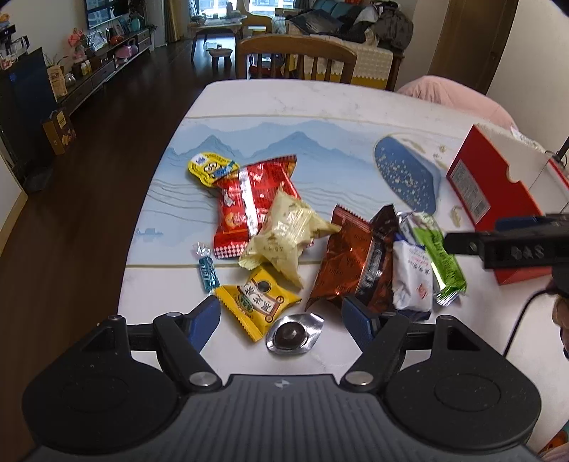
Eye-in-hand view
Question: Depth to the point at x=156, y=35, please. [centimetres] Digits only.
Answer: 302.5

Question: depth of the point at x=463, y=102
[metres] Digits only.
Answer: 0.691

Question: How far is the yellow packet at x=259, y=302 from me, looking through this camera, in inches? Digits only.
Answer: 8.3

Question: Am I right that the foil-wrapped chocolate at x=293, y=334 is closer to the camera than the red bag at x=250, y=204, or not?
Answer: Yes

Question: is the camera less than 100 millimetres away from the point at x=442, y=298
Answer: No

